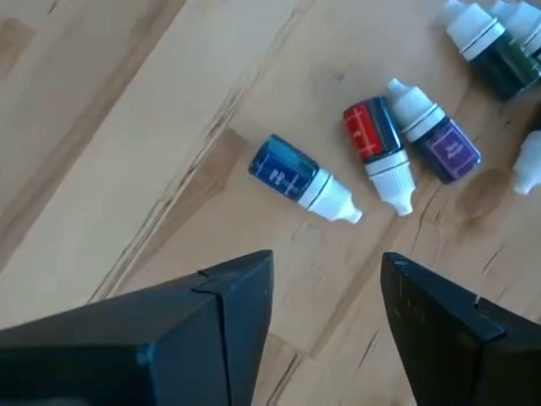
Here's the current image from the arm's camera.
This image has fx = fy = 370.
Question: please estimate depth for the bottle seen at (282, 167)
(A) 9.8 inches (B) 5.7 inches
Answer: B

Question: so is the bottle seen at (282, 167) left of the tool tip or what
(A) Yes (B) No
Answer: A

Question: Vertical offset of the bottle seen at (282, 167) w.r.t. gripper axis, gripper frame. (in inches)
Answer: 0.7 inches up.

